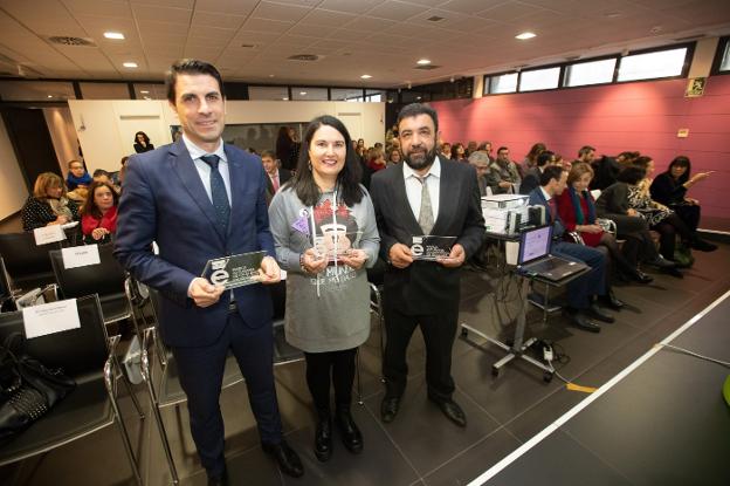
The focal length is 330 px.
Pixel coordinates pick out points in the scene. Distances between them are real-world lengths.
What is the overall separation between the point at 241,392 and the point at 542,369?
2341mm

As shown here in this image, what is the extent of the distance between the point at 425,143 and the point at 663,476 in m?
1.49

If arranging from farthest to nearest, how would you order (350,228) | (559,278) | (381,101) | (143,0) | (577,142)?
(381,101) → (577,142) → (143,0) → (559,278) → (350,228)

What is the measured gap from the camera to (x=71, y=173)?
5.65 metres

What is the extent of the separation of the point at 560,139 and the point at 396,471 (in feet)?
28.9

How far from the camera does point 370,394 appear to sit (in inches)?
96.7

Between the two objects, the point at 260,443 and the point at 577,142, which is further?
the point at 577,142

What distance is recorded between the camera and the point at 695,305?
143 inches

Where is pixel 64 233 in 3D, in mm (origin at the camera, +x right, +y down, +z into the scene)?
(-3252, -101, 3623)

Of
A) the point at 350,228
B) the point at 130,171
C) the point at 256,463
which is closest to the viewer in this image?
the point at 130,171

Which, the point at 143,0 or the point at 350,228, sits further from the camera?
the point at 143,0

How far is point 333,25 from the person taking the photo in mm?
4867

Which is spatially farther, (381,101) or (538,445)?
(381,101)

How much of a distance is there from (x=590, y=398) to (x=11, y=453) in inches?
91.4

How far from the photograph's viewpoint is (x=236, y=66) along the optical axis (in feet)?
25.3

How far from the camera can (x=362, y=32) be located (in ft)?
17.2

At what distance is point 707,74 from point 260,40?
7785mm

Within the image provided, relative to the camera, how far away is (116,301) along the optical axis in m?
2.93

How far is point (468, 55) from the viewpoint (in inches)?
284

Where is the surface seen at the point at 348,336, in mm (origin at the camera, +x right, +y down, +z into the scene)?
(-87, 479, 1711)

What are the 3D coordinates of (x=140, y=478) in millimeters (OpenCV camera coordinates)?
(-1188, 1247, 1773)

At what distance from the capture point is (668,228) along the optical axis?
4660mm

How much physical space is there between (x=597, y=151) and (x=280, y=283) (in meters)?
8.15
